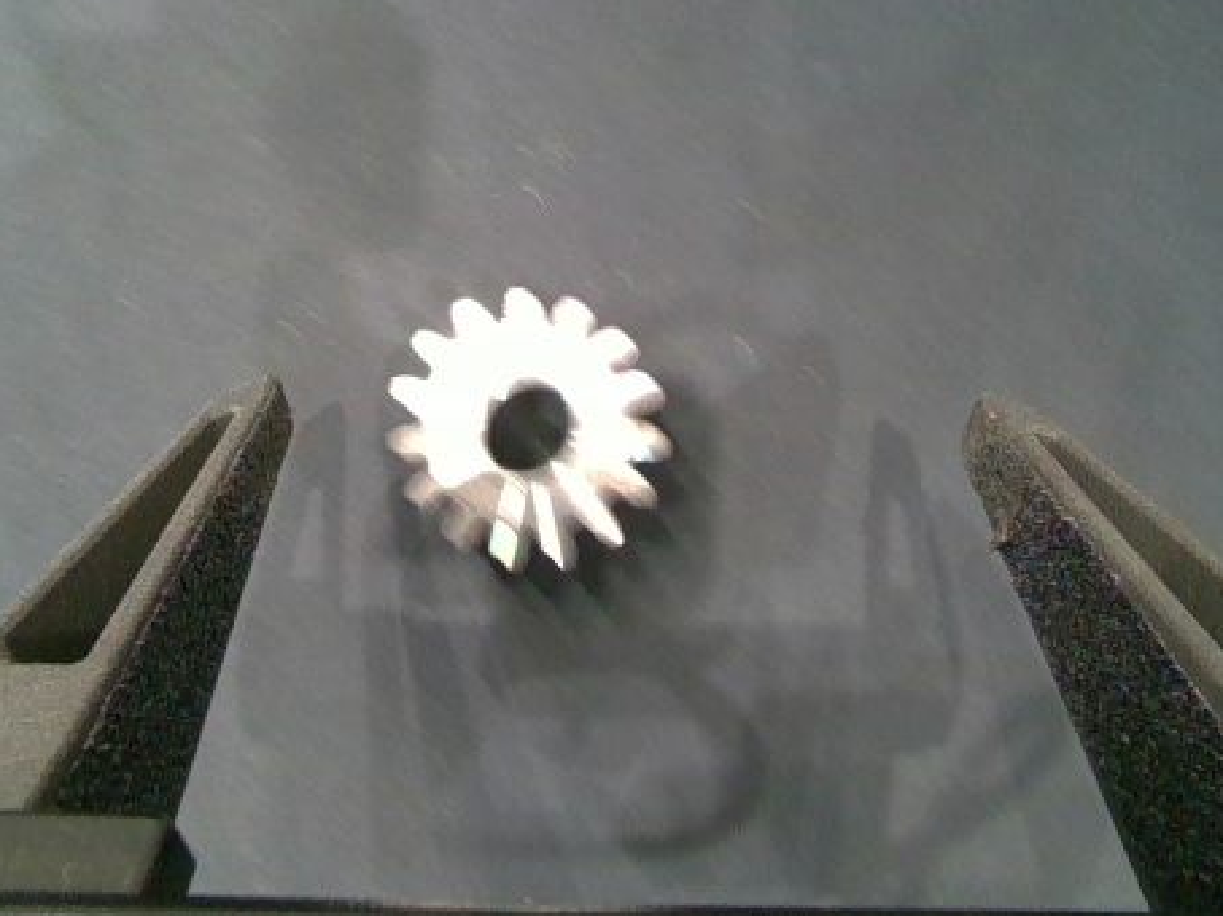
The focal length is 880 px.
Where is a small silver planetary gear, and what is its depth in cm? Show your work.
Location: (529, 440)
Opposite edges: (441, 515), (622, 334)
Size in the image = √((622 − 441)² + (515 − 334)²) = 256 px
Real size ≈ 4.0 cm
Distance from the camera = focal length × real size / size in the image = 880 × 4.0 / 256 = 13.8 cm
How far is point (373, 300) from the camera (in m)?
0.159
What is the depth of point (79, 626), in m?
0.085
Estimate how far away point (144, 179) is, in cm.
15.7
